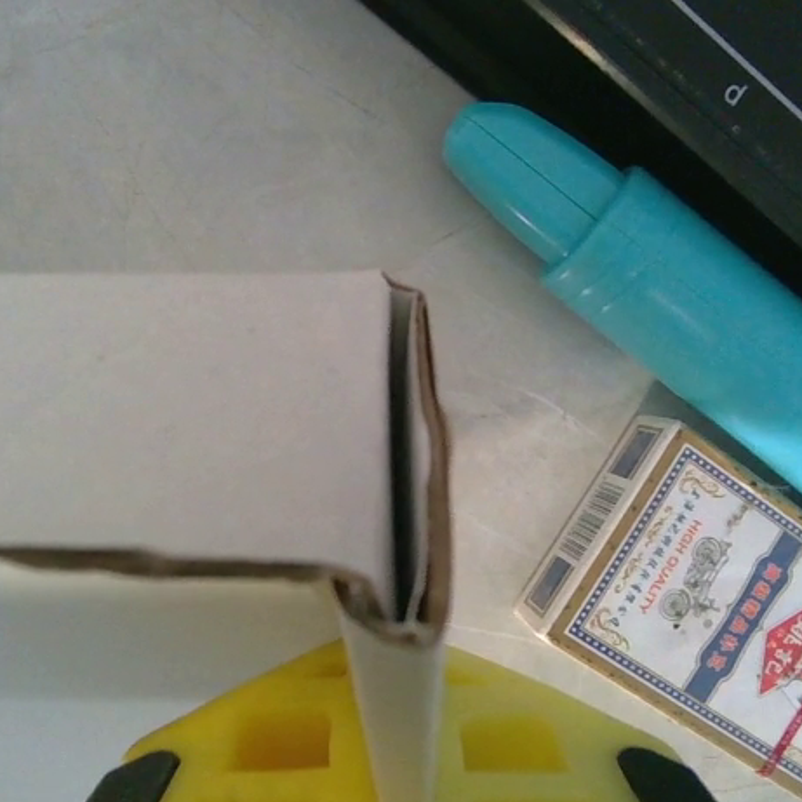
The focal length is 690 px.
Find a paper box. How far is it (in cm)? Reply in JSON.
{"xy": [684, 581], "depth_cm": 15.9}
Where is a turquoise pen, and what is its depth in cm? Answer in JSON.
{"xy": [639, 265], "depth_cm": 14.1}
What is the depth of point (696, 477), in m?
0.16
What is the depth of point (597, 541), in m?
0.16
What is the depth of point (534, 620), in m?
0.16
